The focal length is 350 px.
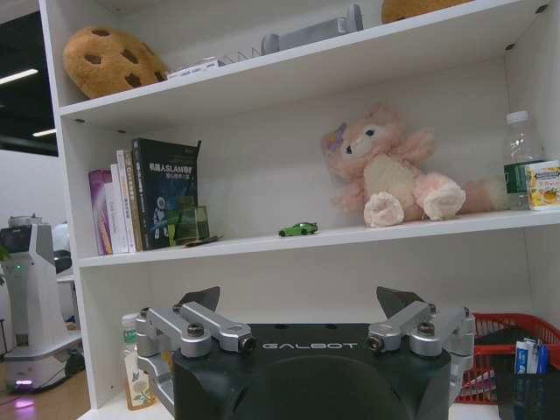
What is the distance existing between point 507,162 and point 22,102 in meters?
8.070

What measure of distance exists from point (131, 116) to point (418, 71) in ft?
2.229

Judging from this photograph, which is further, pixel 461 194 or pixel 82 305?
pixel 82 305

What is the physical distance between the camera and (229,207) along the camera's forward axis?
3.042 ft

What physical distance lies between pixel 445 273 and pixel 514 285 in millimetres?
142

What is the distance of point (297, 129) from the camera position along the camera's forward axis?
865 mm

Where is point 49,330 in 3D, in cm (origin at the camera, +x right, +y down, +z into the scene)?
(-182.6, 92.6, 269.5)

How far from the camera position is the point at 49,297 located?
272.4cm

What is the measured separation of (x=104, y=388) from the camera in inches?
31.58

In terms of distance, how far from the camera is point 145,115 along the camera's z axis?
0.841m

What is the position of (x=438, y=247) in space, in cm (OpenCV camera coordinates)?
(36.5, 7.7, 78.4)

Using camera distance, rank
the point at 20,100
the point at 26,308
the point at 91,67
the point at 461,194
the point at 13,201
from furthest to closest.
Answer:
the point at 20,100, the point at 13,201, the point at 26,308, the point at 91,67, the point at 461,194

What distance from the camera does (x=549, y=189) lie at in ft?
1.825

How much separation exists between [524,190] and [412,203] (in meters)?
0.188

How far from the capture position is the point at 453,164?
77.0cm

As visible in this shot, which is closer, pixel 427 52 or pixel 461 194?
pixel 461 194

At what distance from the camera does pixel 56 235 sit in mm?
2970

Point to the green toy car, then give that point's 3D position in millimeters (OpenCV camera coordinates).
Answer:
[297, 229], at (35, 32, 680)
